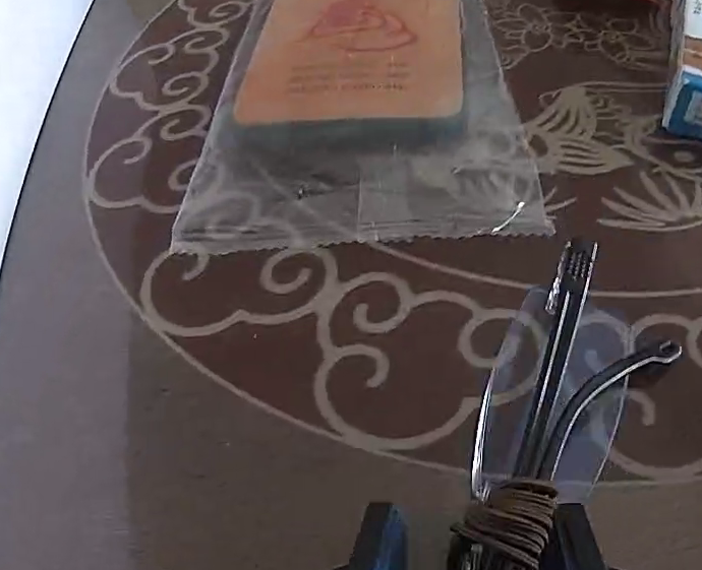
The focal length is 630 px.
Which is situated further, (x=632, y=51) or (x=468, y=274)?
(x=632, y=51)

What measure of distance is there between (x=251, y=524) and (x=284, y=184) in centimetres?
9.7

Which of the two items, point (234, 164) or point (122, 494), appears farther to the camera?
point (234, 164)

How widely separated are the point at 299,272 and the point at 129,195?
6.9cm

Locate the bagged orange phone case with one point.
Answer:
(349, 34)

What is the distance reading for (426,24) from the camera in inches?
7.93

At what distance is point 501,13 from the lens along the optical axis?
0.739 ft

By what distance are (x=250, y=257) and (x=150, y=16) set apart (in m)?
0.161

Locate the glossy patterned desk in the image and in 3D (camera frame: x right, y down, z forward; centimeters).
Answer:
[689,292], at (8.7, 0.0, 14.6)

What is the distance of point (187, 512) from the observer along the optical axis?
0.132m

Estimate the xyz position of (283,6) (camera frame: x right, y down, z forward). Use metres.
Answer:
(-0.028, -0.103, 0.217)

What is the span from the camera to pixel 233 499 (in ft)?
0.434

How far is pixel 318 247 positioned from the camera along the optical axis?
0.551ft

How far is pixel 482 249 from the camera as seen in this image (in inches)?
6.33

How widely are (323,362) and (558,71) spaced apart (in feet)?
0.431

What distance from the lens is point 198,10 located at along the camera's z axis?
0.254 m

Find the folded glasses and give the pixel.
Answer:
(535, 432)

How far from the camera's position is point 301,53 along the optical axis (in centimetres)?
19.8

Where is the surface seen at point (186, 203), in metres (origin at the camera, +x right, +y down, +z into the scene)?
(-0.050, -0.025, 0.184)

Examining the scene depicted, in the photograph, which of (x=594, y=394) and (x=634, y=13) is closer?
(x=594, y=394)

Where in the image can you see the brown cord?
[521,508]
